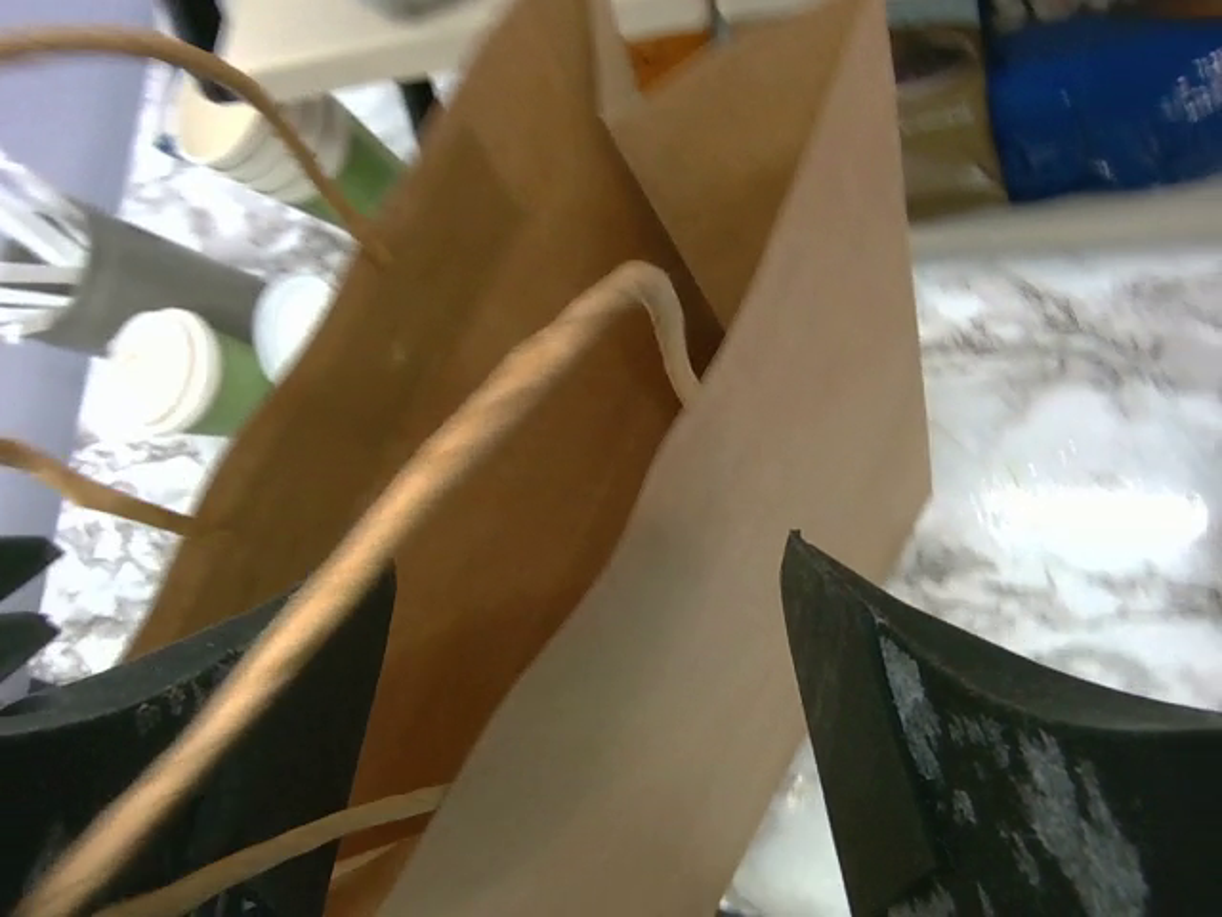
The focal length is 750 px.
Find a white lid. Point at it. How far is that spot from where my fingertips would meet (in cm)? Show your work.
Where the fingertips would meet: at (585, 561), depth ≈ 14.9 cm
White lid: at (163, 362), depth ≈ 50.3 cm
Forward = object depth - fingertip depth = 50.3 - 14.9 = 35.4 cm
Right of the fingertips ≈ -30.0 cm
Down from the fingertips ≈ -8.8 cm
Straight-line distance = √(forward² + right² + down²) = √(35.4² + (-30.0)² + (-8.8)²) = 47.2 cm
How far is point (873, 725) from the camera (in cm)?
9.9
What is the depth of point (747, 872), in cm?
41.5
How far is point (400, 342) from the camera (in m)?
0.198
